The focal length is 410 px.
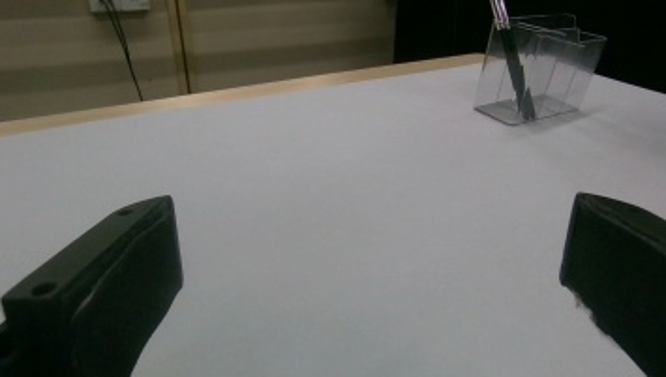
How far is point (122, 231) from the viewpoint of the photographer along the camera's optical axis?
0.071 m

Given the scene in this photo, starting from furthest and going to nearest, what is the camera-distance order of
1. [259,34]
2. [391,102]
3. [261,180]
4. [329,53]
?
[329,53] > [259,34] > [391,102] > [261,180]

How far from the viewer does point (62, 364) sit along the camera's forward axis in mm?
55

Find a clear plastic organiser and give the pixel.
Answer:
[543, 66]

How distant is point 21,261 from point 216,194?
0.408 feet

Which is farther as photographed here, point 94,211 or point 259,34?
point 259,34

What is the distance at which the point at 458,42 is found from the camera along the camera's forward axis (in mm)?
1477

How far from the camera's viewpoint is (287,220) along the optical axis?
11.14 inches

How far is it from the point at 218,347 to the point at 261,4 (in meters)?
1.508

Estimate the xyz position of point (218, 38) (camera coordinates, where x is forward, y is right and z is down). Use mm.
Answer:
(1469, -417, -547)

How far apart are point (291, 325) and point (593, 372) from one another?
0.487 feet

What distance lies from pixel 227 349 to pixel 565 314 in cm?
18.2

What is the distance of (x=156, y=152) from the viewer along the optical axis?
13.92 inches

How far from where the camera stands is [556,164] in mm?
375

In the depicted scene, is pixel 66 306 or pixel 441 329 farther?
pixel 441 329

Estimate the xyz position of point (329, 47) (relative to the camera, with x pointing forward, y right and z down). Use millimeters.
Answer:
(1727, -17, -600)

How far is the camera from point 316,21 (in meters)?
1.632

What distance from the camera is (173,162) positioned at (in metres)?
0.341
